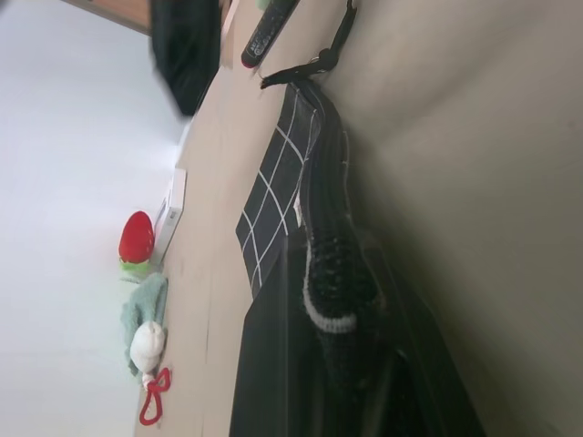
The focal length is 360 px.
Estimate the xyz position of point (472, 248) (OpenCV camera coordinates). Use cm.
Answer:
(4.5, 0.7, 9.0)

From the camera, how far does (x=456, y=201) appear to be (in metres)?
0.098

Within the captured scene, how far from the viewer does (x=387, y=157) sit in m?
0.131

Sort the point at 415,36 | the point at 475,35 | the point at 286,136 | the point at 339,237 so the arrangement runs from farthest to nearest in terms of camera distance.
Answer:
the point at 286,136
the point at 415,36
the point at 475,35
the point at 339,237

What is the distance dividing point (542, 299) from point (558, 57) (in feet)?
0.185

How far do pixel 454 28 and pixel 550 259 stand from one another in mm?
82

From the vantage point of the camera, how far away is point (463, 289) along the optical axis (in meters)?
0.089

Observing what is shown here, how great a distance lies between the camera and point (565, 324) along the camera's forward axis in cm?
6.9

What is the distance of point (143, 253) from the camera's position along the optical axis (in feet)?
2.063

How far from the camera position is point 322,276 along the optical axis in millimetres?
61

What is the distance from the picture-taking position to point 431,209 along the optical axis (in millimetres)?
105

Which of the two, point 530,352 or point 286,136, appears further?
point 286,136

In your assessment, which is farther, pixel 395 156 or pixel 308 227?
pixel 395 156

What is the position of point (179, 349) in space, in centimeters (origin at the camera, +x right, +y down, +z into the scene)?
(-12.2, 14.1, 38.8)

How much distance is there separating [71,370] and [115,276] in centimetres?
16.5

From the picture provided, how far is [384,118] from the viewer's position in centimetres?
13.8

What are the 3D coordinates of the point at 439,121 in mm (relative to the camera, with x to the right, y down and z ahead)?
(46, -30, 112)

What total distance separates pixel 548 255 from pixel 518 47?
5.6 cm

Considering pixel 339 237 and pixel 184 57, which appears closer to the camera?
pixel 339 237

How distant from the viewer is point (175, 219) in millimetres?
613

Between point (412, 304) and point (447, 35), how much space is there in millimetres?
97

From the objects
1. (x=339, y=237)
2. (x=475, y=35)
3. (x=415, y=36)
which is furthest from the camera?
(x=415, y=36)
